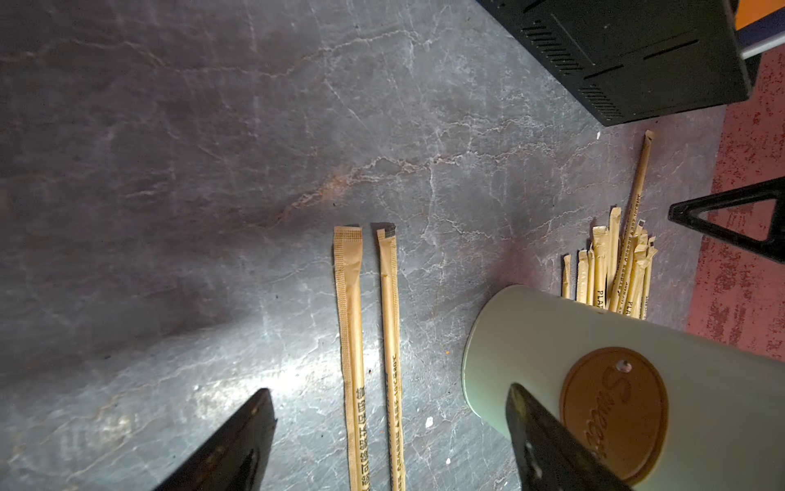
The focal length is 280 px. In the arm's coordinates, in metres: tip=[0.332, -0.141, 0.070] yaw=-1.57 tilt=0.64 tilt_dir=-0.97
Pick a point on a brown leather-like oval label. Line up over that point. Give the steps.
Brown leather-like oval label: at (614, 397)
Where the gripper would land: (330, 334)
Gap right in the picture ~ 0.107 m
Gap up in the picture ~ -0.022 m
Picture right, in the arm's axes = (cos(yaw), sin(yaw)) = (cos(-1.57), sin(-1.57)) = (0.001, -1.000)
Picture up, in the arm's axes = (-sin(yaw), cos(yaw)) = (1.000, 0.001)
Move = gap right * picture right + gap up * picture up = 0.107 * (0.001, -1.000) + (-0.022) * (1.000, 0.001) = (-0.022, -0.107) m
New position = tip + move = (0.332, -0.141) + (-0.022, -0.107) = (0.310, -0.248) m
Length of the move = sqrt((-0.022)**2 + (-0.107)**2) = 0.109 m
Lined up to begin with (within 0.02 m)? 0.109 >= 0.02, so no
